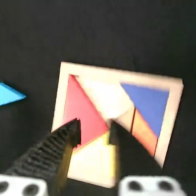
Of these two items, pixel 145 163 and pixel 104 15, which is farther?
pixel 104 15

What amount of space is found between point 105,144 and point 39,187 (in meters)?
0.124

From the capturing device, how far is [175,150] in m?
0.185

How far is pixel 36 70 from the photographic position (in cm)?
18.8

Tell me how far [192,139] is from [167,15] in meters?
0.120

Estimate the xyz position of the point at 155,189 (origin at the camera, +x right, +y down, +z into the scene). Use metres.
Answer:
(0.023, 0.036, 0.073)

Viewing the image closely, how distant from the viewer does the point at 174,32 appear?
167 mm

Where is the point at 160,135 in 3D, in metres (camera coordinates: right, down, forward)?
(0.062, 0.037, 0.181)

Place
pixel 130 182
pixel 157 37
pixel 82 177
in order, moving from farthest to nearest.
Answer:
pixel 82 177 > pixel 157 37 > pixel 130 182

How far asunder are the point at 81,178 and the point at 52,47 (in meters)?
0.141

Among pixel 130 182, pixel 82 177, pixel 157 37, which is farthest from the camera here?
pixel 82 177

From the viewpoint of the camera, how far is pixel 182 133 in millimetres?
182

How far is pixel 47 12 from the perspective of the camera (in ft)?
0.584

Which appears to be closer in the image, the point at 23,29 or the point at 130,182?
the point at 130,182

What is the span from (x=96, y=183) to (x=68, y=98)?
0.321ft

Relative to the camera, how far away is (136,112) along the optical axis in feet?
0.594

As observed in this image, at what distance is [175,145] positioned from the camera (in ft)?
0.605

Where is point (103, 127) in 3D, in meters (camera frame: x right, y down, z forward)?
(0.006, 0.030, 0.187)

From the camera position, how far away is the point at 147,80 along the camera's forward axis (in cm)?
17.3

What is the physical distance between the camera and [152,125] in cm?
18.1

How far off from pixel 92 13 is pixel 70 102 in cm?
8.8

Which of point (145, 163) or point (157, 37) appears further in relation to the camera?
point (157, 37)
